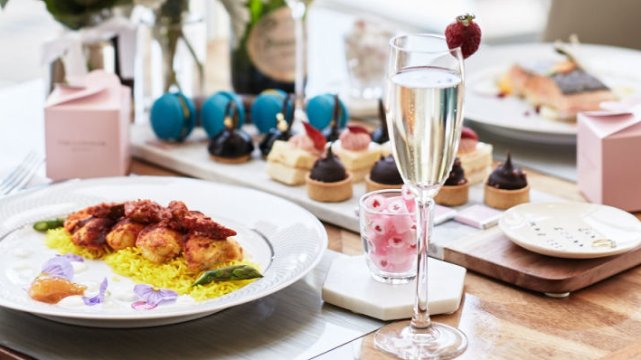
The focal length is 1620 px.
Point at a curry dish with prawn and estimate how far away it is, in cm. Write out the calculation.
Pixel: (154, 232)
Edge pixels: (65, 220), (240, 247)
Size in the image = √((240 − 65)² + (247 − 220)²) = 177 px
True size ≈ 13.2 cm
Depth = focal length × true size ÷ size in the image = 1620 × 13.2 ÷ 177 = 120.8 cm
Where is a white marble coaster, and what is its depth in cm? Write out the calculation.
Pixel: (391, 297)
Edge pixels: (322, 288), (461, 291)
Size in the image = √((461 − 322)² + (291 − 288)²) = 139 px
True size ≈ 10.0 cm
Depth = focal length × true size ÷ size in the image = 1620 × 10.0 ÷ 139 = 116.5 cm
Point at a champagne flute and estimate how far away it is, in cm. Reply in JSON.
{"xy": [423, 170], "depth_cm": 106.3}
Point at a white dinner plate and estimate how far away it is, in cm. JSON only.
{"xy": [21, 250], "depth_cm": 122.1}
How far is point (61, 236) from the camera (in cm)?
123.7
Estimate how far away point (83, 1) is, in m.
1.510
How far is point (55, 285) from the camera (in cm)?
114.5
